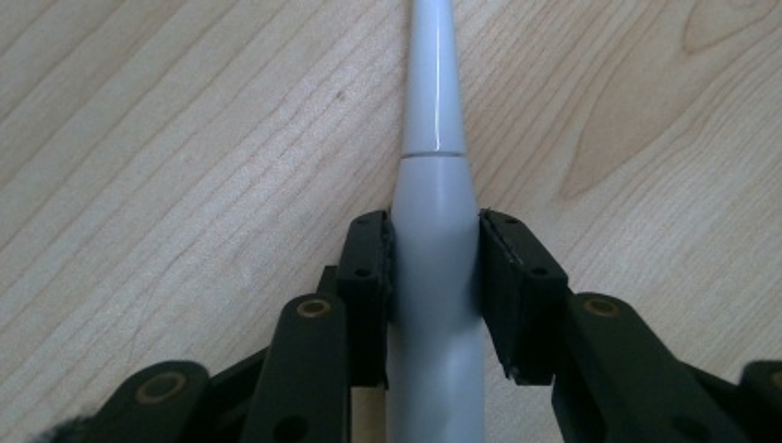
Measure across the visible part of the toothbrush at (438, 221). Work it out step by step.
Actual size ≈ 1.9 cm
Edges: (391, 221), (476, 221)
Size in the image = 476 − 391 = 85 px
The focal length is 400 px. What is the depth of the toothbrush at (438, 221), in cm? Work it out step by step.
Distance from the camera = focal length × actual size ÷ size in the image = 400 × 1.9 ÷ 85 = 8.9 cm
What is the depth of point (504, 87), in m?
0.112
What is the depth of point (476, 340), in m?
0.088
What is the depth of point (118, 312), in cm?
10.6
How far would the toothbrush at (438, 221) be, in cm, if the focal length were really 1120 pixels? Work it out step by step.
Distance from the camera = focal length × actual size ÷ size in the image = 1120 × 1.9 ÷ 85 = 25.0 cm
